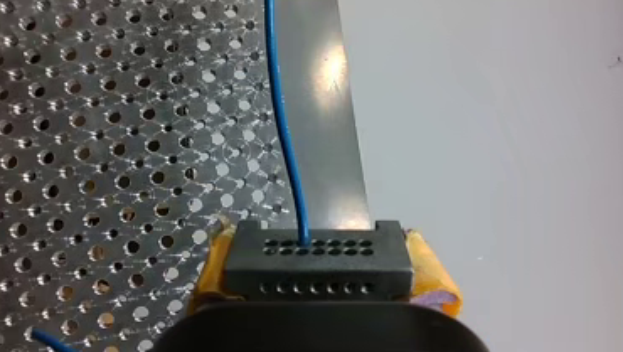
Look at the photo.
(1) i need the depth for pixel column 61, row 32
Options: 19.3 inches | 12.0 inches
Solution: 12.0 inches
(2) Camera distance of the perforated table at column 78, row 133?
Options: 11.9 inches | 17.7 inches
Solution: 11.9 inches
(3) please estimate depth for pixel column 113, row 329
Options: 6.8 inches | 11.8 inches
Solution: 11.8 inches
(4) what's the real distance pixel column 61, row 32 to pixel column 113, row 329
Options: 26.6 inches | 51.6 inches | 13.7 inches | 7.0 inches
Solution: 7.0 inches
